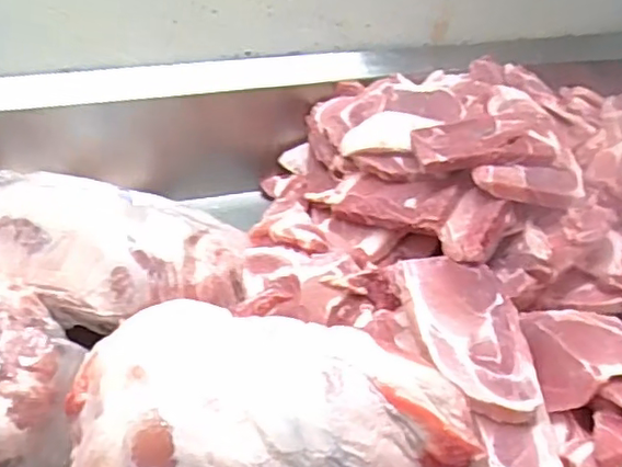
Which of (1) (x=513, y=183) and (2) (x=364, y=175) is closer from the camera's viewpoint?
(1) (x=513, y=183)

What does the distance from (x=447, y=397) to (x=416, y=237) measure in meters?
0.303

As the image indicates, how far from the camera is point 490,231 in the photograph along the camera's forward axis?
0.715m

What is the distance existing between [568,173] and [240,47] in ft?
1.542

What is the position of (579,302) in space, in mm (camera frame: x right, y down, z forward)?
(289, 73, 704)

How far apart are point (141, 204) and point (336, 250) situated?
0.785 ft

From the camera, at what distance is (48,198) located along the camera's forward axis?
0.735 metres

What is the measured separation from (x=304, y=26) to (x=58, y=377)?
58.5 centimetres

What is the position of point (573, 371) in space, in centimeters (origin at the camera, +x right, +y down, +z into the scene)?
(25.7, 13.5, 64.3)

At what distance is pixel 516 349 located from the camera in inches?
25.16

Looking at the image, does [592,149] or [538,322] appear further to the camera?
[592,149]

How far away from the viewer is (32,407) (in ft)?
1.860

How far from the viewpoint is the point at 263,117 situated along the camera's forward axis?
0.979 meters

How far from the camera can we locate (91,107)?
0.916 meters

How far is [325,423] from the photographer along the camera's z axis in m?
0.512

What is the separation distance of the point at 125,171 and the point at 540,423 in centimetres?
66.1

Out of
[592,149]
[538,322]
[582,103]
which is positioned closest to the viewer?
[538,322]

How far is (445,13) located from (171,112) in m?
0.437

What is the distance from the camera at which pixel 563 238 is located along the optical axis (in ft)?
2.337

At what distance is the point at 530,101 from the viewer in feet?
2.782

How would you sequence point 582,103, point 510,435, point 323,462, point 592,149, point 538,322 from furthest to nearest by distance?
point 582,103
point 592,149
point 538,322
point 510,435
point 323,462

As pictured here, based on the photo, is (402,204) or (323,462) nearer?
(323,462)

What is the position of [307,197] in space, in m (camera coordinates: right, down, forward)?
(-0.005, -0.047, 0.866)
